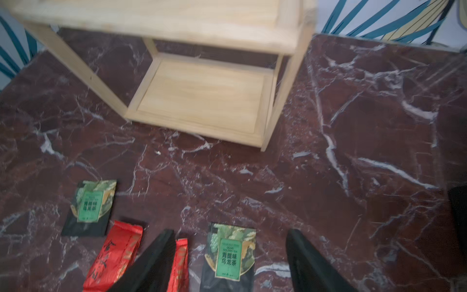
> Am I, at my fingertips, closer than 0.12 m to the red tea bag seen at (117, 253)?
No
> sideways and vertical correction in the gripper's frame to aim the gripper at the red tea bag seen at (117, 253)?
0.175 m left / 0.169 m down
